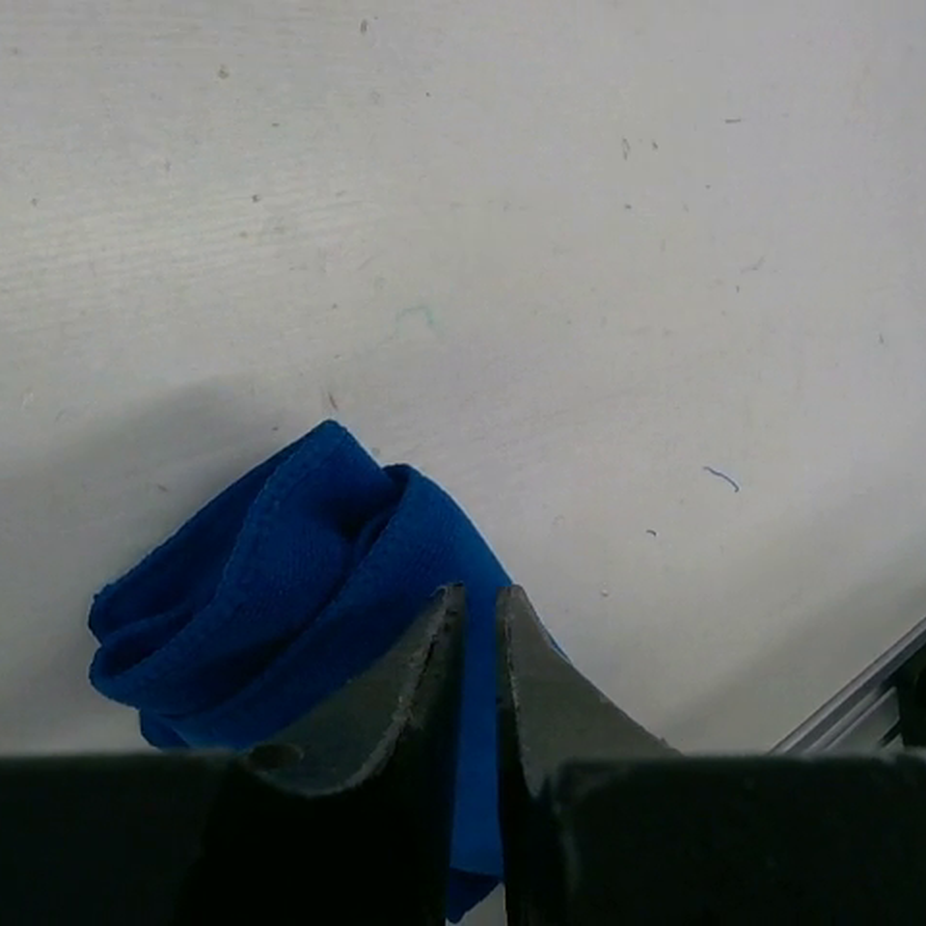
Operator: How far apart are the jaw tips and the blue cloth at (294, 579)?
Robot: Around 0.037 meters
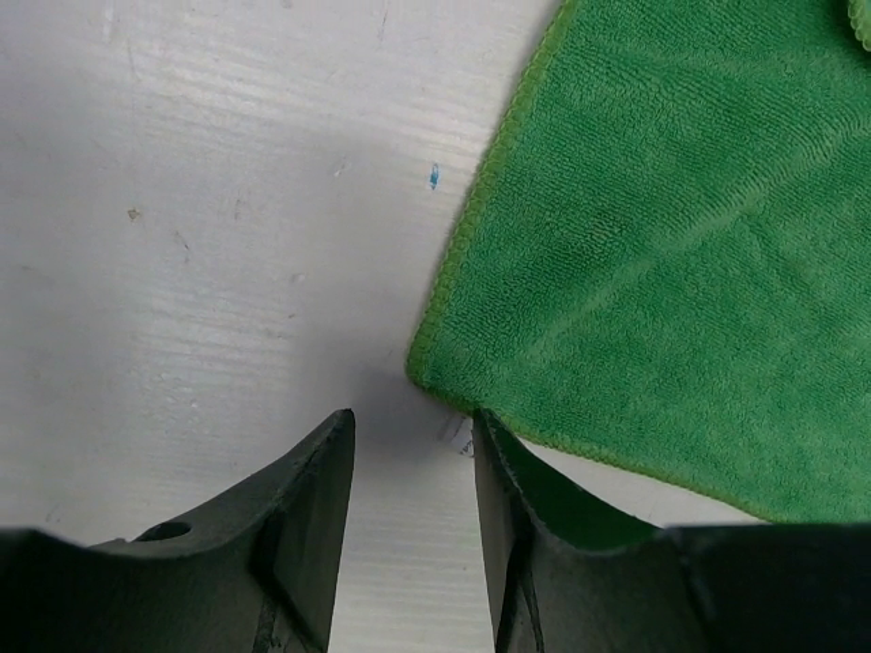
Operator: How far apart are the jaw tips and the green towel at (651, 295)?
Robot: Around 0.079 meters
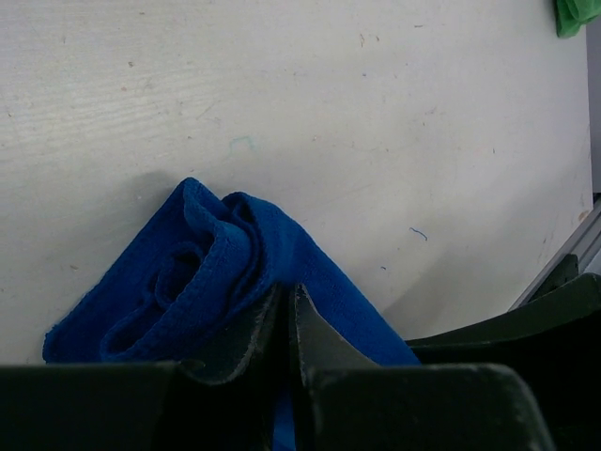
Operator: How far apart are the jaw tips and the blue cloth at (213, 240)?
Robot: Around 0.037 meters
